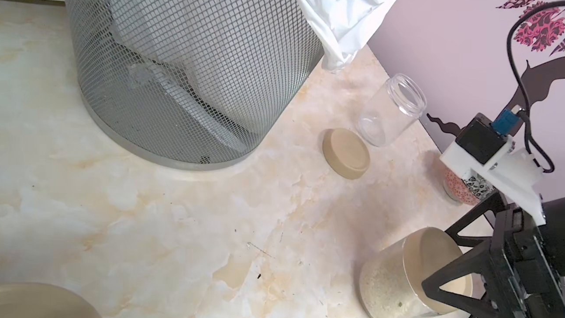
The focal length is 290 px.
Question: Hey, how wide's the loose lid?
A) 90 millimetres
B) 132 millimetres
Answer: A) 90 millimetres

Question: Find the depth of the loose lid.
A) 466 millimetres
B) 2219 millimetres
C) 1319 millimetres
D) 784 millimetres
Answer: A) 466 millimetres

